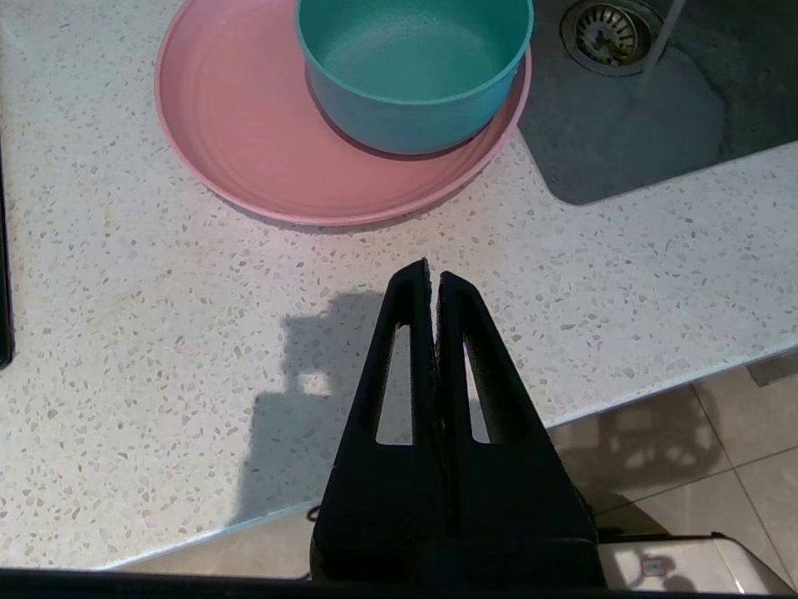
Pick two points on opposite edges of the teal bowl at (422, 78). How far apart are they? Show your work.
Real size ~ 9.4 cm
Edge pixels: (307, 78), (514, 78)
Apparent size = 514 - 307 = 207 px
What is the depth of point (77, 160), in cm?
29.7
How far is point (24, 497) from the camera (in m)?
0.244
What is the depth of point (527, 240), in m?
0.266
